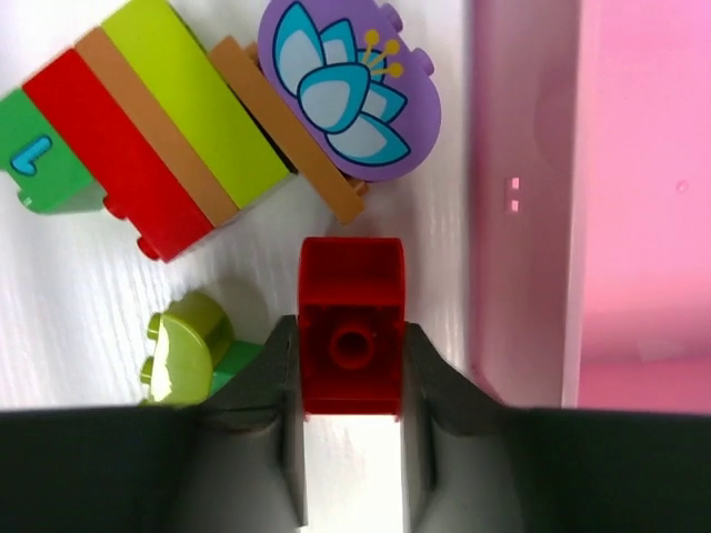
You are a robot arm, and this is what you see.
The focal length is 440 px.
Operator: Is the long green brick located at [147, 30] down or up from the red lego located at [351, 278], going by the image? Answer in JSON.
Robot: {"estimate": "up"}
Operator: Based on the image, is the red lego located at [351, 278] more than 2 cm across? Answer in JSON.
Robot: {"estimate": true}
Operator: Which side of the image would the red lego located at [351, 278] move toward on its way to the long green brick located at [147, 30], the left or the right? Answer in JSON.
Robot: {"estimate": "left"}
